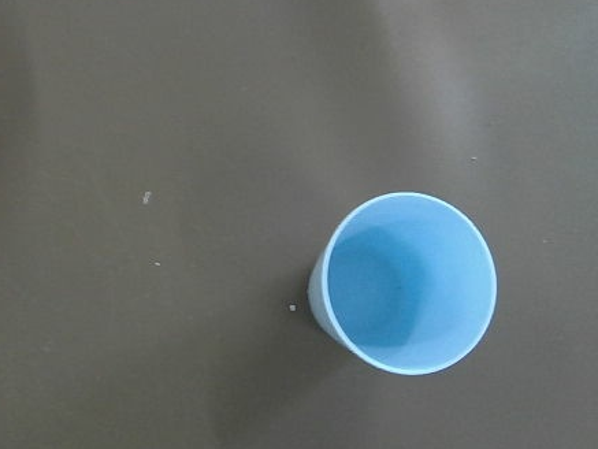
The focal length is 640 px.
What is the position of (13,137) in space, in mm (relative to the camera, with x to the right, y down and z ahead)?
(-154, -47, 335)

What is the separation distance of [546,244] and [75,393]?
0.897ft

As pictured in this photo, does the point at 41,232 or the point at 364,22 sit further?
the point at 364,22

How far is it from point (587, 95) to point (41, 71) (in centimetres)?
32.6

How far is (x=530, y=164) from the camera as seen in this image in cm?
38.6

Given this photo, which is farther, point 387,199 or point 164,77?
point 164,77

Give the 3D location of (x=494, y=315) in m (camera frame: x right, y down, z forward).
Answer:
(0.110, 0.051, 0.366)

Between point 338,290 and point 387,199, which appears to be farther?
point 338,290

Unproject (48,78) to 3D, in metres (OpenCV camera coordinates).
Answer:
(-0.138, -0.080, 0.343)

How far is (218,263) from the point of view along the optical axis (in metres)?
0.342

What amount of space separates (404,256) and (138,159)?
15.3 centimetres

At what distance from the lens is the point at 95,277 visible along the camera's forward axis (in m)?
0.330

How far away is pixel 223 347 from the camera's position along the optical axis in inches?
13.21

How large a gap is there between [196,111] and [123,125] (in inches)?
1.61

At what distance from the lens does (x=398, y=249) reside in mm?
342

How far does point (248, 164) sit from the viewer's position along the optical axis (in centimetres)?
35.5

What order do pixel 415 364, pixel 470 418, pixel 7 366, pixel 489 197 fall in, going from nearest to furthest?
pixel 415 364, pixel 7 366, pixel 470 418, pixel 489 197

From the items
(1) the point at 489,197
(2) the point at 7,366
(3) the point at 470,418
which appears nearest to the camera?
(2) the point at 7,366

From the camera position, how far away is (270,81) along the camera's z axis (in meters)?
0.366

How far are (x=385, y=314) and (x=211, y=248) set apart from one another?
0.330 ft

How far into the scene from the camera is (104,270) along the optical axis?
1.087 ft

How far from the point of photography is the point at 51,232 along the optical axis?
33.0 cm

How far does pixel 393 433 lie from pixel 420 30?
9.23 inches
